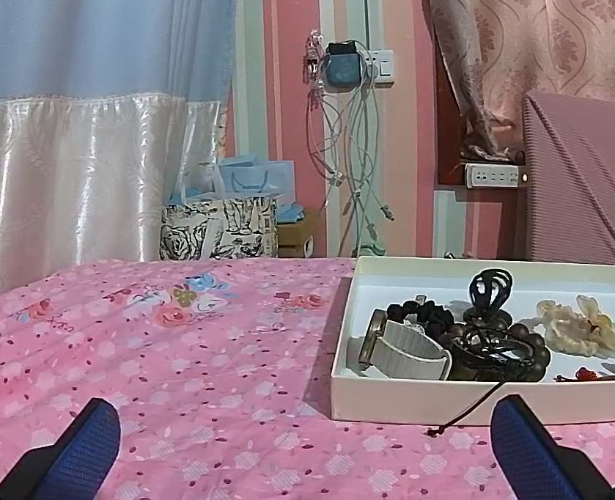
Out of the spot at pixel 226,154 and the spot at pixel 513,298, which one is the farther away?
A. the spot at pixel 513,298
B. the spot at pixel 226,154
B

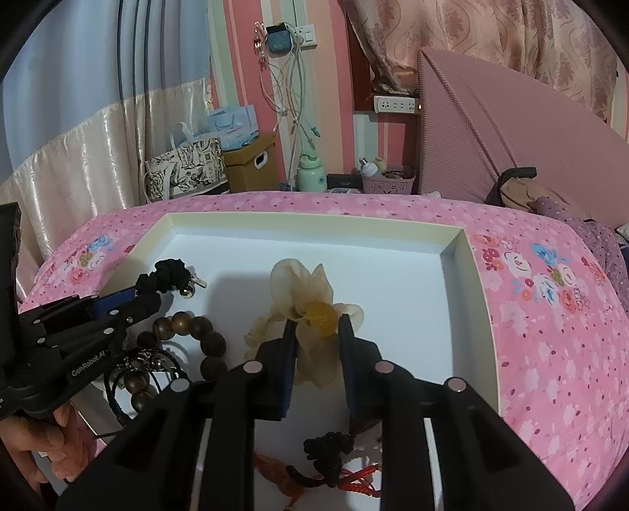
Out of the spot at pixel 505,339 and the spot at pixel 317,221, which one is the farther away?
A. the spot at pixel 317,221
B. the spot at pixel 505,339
A

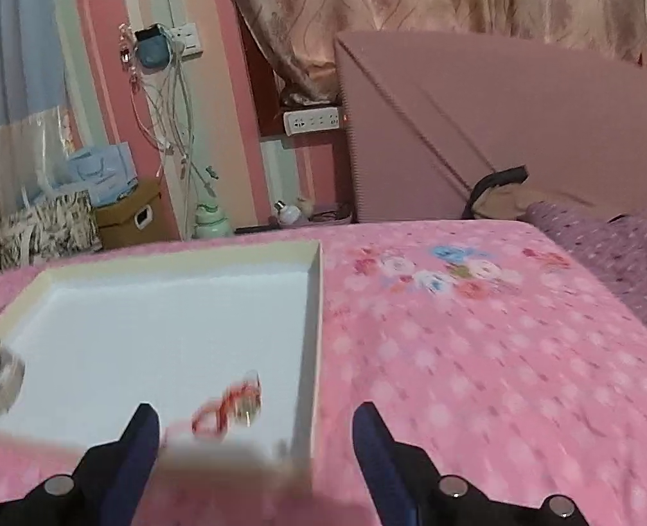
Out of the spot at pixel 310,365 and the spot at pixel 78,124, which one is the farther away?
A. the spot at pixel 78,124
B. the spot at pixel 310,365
A

